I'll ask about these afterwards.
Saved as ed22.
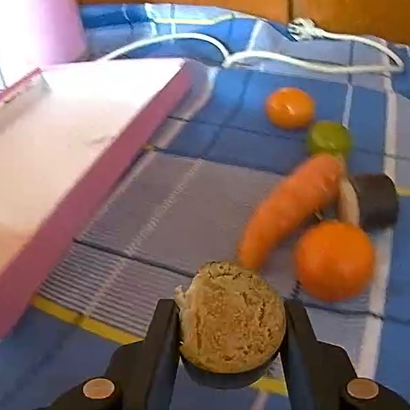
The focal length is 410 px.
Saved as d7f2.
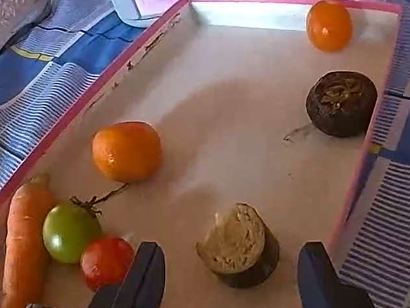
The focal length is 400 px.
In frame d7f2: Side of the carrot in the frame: left.
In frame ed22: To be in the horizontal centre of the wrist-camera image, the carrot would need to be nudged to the left.
